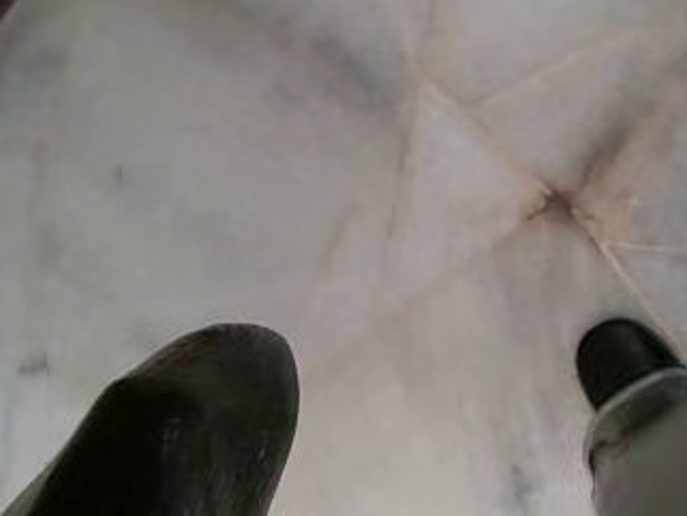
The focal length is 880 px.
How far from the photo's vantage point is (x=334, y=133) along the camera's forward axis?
0.682m

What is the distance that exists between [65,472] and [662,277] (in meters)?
0.591

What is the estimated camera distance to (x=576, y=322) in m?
0.622

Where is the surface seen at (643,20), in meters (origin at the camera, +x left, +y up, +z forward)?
(-0.217, 0.173, 0.615)

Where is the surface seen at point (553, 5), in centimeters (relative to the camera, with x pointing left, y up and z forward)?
(-15.5, 18.7, 63.6)

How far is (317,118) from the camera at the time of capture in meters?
0.687

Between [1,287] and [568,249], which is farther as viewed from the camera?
[1,287]

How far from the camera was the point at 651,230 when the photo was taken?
60.8 centimetres

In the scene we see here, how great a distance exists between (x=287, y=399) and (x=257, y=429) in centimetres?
1.3

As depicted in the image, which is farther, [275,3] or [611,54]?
[275,3]

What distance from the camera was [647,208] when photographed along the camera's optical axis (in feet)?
2.000

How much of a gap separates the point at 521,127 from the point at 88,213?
35.9 centimetres

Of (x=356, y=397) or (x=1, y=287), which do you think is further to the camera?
(x=1, y=287)

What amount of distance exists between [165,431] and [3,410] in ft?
2.508

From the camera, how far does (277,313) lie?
691 mm

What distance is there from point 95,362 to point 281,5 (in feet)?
1.062

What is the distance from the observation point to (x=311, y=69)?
690 mm

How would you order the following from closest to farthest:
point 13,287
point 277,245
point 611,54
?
point 611,54, point 277,245, point 13,287

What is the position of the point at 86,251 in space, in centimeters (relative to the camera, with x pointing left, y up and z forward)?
(20.6, 0.4, 74.6)

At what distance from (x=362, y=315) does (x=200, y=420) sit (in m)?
0.599

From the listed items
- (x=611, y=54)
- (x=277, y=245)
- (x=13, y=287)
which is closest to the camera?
(x=611, y=54)

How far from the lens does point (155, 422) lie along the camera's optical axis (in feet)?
0.232

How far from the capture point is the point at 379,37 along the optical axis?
26.57 inches
